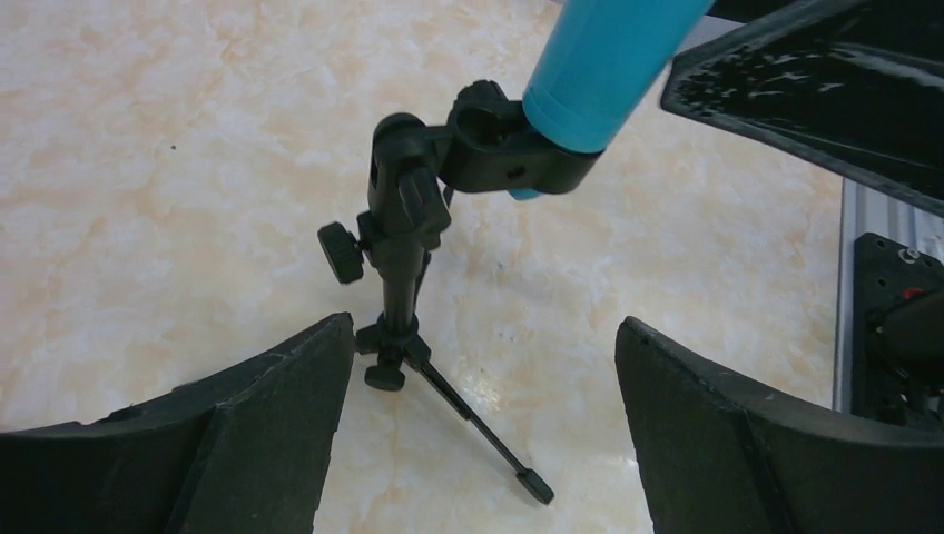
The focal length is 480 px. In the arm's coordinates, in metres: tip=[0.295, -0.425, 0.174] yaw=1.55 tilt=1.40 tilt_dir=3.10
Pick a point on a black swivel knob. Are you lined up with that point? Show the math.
Black swivel knob: pixel (338, 244)
Where the gripper would land if lowered straight down: (446, 433)
Offset right in the image: about -0.048 m
Offset up in the image: about 0.031 m
Image right, in the arm's axes = (cos(yaw), sin(yaw)) = (cos(1.55), sin(1.55)) = (0.021, 1.000)
Image up, in the arm's axes = (-sin(yaw), cos(yaw)) = (-1.000, 0.021)
Move = offset right * image right + offset up * image up = -0.048 * (0.021, 1.000) + 0.031 * (-1.000, 0.021) = (-0.032, -0.047) m
Target = tip + move = (0.295, -0.425) + (-0.032, -0.047) = (0.263, -0.472) m
Distance to move = sqrt((-0.032)^2 + (-0.047)^2) = 0.057 m
Lined up (within 0.02 m)? 0.057 >= 0.02, so no
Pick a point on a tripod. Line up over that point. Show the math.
Tripod: pixel (483, 152)
Where the gripper would land if lowered straight down: (446, 433)
Offset right in the image: about -0.003 m
Offset up in the image: about 0.039 m
Image right, in the arm's axes = (cos(yaw), sin(yaw)) = (cos(1.55), sin(1.55)) = (0.021, 1.000)
Image up, in the arm's axes = (-sin(yaw), cos(yaw)) = (-1.000, 0.021)
Move = offset right * image right + offset up * image up = -0.003 * (0.021, 1.000) + 0.039 * (-1.000, 0.021) = (-0.039, -0.002) m
Target = tip + move = (0.295, -0.425) + (-0.039, -0.002) = (0.256, -0.427) m
Distance to move = sqrt((-0.039)^2 + (-0.002)^2) = 0.039 m
Lined up to begin with (within 0.02 m)? 0.039 >= 0.02, so no
